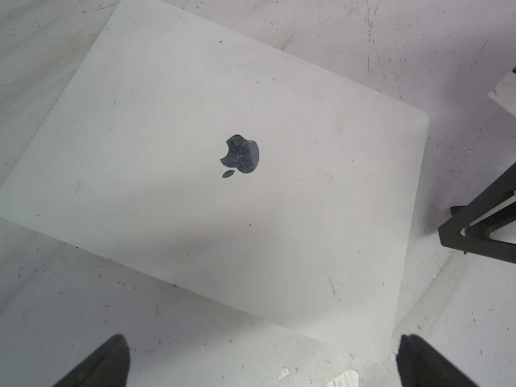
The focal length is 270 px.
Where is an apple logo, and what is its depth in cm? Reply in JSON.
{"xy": [241, 159], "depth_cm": 22.3}
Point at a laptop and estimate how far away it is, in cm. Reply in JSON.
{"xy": [211, 162], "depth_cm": 22.0}
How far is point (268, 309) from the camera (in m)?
0.198
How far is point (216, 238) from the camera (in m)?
0.205
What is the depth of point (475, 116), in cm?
28.3
